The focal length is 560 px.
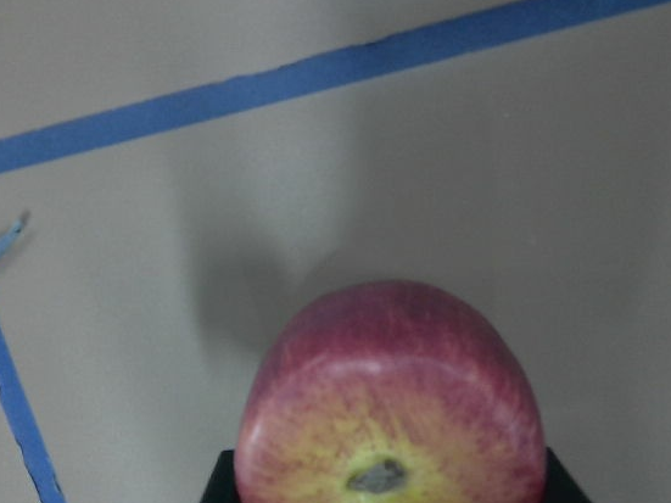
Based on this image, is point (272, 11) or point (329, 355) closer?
point (329, 355)

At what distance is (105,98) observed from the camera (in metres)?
0.16

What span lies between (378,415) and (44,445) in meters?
0.13

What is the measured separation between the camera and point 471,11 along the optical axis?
15.0cm

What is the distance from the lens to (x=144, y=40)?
0.519 ft

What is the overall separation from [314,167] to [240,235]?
1.18 inches

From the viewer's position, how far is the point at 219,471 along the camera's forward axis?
137mm

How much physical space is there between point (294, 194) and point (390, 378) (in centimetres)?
7.1

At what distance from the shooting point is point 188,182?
0.17 m

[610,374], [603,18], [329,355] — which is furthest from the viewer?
[610,374]

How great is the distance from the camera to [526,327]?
167 mm

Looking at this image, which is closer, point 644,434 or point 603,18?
point 603,18

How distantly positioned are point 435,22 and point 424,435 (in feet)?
0.34

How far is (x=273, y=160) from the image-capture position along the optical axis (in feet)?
0.53

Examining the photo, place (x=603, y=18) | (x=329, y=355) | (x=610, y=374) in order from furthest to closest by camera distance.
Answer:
(x=610, y=374), (x=603, y=18), (x=329, y=355)

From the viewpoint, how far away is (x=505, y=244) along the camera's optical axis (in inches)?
6.40

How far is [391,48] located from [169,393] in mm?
124

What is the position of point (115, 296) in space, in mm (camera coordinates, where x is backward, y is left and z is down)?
(-175, 68, 14)

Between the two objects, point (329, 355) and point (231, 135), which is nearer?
point (329, 355)

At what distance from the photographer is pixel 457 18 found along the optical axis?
150 mm

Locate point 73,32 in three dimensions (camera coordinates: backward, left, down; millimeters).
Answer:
(-160, 73, -61)

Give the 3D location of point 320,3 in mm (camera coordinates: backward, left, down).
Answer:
(-152, 4, -66)

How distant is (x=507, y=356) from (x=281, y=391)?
5.2 cm
